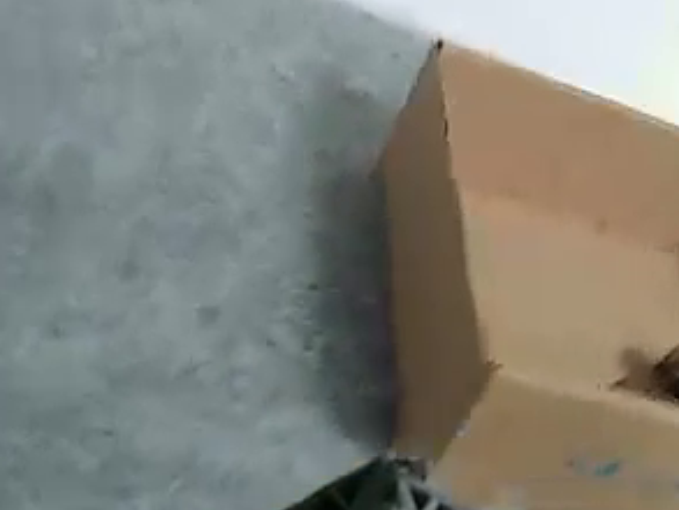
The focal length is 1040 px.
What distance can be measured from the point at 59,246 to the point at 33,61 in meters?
0.08

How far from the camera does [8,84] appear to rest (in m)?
0.32

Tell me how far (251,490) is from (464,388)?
5.6cm

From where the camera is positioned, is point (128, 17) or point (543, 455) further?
point (128, 17)

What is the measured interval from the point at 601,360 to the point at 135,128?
0.16 metres

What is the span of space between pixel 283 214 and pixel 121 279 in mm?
62

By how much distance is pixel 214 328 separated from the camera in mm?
281

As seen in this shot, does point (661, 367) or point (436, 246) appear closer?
point (436, 246)

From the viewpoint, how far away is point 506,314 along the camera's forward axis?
32.9cm

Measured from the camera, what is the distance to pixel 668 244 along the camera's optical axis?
0.40 metres

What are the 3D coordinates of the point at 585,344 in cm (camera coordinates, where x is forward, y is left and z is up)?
(33.3, -8.0, -2.9)

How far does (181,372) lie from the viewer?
266 mm

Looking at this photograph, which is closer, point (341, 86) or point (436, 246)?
point (436, 246)

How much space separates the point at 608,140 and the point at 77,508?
0.752 feet

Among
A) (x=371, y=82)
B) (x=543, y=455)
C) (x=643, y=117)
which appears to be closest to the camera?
(x=543, y=455)

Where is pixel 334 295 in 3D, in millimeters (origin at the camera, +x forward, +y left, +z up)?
(307, 1, -12)

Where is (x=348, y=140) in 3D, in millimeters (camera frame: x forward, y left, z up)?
(368, -3, 40)

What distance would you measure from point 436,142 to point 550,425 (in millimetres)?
106

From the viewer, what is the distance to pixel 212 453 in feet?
0.82

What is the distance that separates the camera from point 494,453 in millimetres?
258

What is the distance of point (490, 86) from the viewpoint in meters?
0.35

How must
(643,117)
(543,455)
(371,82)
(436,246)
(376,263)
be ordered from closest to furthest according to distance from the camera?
1. (543,455)
2. (436,246)
3. (376,263)
4. (643,117)
5. (371,82)

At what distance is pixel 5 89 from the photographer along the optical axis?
31.9 centimetres
